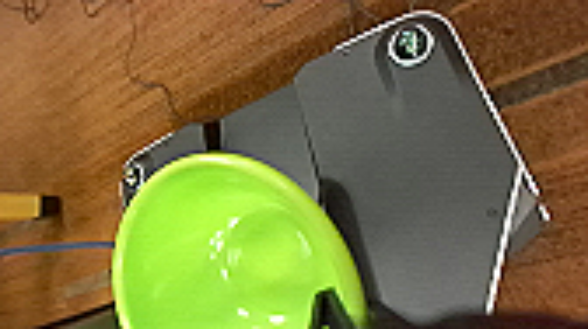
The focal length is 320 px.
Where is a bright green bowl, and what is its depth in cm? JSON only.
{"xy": [257, 246], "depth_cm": 16.3}
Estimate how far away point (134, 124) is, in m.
0.969
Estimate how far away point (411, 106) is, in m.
0.417
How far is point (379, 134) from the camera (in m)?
0.428
